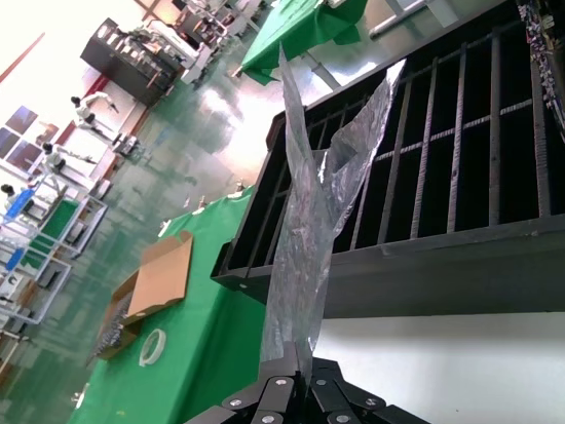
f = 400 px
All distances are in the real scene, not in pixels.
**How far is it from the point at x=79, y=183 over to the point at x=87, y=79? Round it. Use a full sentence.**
The direct distance between the point at x=79, y=183 and the point at x=87, y=79 works out to 2.1 m.

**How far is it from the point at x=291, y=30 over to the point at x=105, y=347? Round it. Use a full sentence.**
The direct distance between the point at x=291, y=30 and the point at x=105, y=347 works out to 1.3 m.

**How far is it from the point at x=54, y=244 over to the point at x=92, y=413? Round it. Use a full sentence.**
The direct distance between the point at x=54, y=244 and the point at x=92, y=413 works out to 5.6 m.

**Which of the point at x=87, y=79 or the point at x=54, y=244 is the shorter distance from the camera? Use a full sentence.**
In the depth comparison of the point at x=87, y=79 and the point at x=54, y=244, the closer one is the point at x=54, y=244.

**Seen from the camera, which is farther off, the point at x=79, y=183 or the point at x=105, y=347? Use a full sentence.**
Between the point at x=79, y=183 and the point at x=105, y=347, the greater distance from the camera belongs to the point at x=79, y=183.

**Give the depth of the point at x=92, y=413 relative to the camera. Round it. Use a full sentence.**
The photo places the point at x=92, y=413 at a depth of 1.1 m.

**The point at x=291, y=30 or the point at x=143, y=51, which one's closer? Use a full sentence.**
Of the point at x=291, y=30 and the point at x=143, y=51, the one nearer the lens is the point at x=291, y=30.

